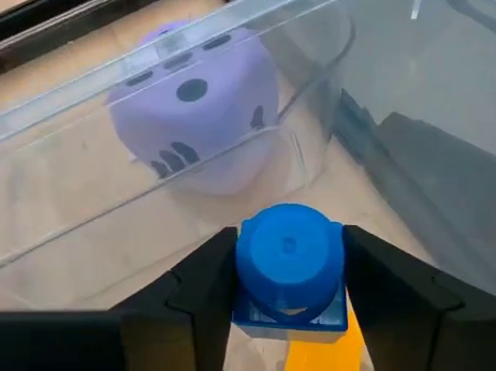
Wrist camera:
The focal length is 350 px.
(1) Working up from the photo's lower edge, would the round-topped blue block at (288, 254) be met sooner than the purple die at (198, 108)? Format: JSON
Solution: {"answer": "yes"}
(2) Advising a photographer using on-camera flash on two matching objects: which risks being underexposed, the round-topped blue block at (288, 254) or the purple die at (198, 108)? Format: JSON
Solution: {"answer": "the purple die"}
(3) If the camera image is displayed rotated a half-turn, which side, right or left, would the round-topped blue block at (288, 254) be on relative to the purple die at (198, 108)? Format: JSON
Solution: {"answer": "left"}
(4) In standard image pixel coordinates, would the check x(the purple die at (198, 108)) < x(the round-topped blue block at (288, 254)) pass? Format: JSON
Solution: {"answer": "yes"}
